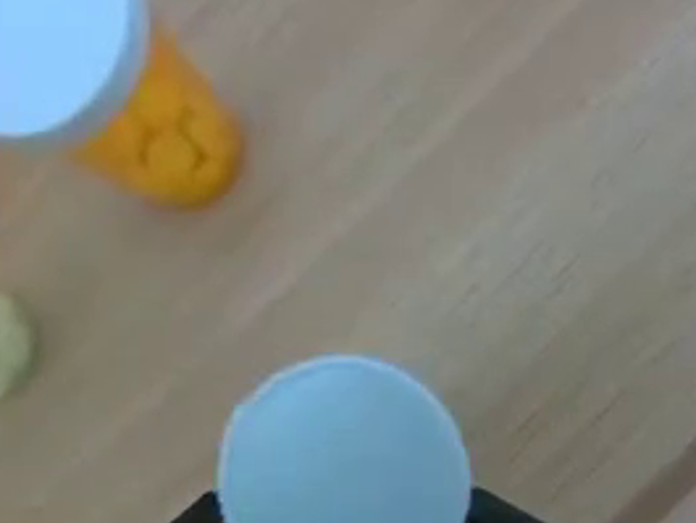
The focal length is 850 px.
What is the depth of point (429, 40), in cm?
14.4
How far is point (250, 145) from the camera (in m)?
0.15
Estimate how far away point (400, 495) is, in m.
0.09
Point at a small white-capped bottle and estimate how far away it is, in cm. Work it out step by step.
Position in the image: (342, 482)
Opposite edges: (216, 482), (471, 482)
Size in the image = 471 − 216 = 255 px
Actual size ≈ 2.7 cm
Depth = focal length × actual size ÷ size in the image = 850 × 2.7 ÷ 255 = 9.0 cm
